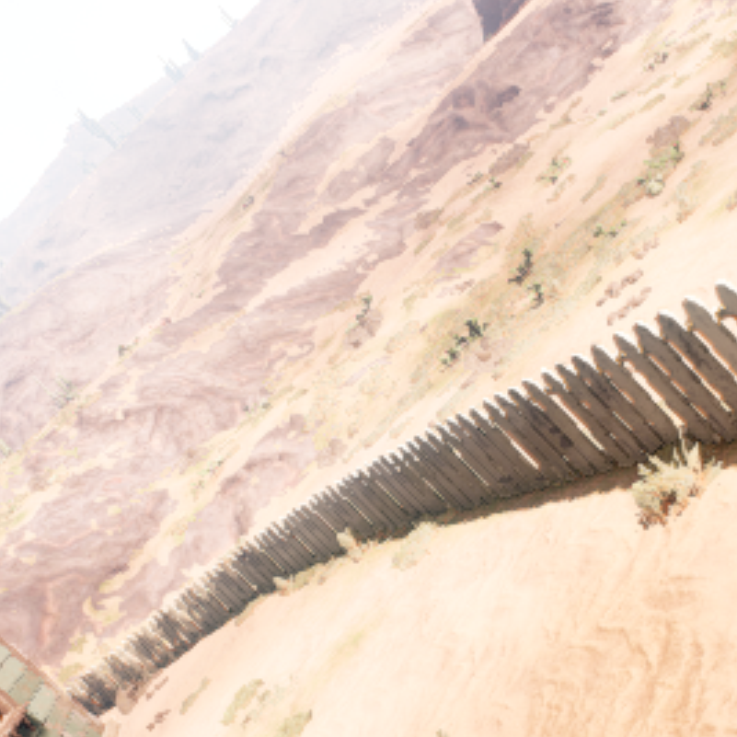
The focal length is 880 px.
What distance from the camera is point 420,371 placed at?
68.2 ft

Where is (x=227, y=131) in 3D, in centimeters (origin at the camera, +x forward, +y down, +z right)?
(8145, -1980, -1199)

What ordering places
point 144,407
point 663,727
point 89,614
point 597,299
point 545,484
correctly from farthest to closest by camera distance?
point 144,407, point 89,614, point 597,299, point 545,484, point 663,727

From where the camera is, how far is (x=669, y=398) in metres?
5.97

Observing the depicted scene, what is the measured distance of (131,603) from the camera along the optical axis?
24379mm

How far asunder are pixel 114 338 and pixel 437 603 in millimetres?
54859

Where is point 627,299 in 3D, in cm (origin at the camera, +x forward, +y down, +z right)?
(1112, -79, 325)

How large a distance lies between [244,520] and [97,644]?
5404mm

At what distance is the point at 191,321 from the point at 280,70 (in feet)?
156

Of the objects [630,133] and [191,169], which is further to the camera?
[191,169]

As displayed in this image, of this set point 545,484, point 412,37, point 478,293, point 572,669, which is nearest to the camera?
point 572,669

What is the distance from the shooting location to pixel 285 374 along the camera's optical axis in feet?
103

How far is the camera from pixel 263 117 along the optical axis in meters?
80.0

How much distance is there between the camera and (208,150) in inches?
3210

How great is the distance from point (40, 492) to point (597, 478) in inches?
1124

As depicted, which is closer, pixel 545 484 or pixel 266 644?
pixel 545 484

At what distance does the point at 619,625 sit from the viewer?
487 cm

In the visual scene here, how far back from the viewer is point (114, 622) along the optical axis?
24115 mm

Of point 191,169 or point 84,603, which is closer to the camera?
point 84,603

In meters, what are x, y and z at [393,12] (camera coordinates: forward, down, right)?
(78.32, -28.53, 2.28)

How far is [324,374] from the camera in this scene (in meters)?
26.0

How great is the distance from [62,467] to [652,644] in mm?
31918

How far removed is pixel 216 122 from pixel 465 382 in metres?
72.4
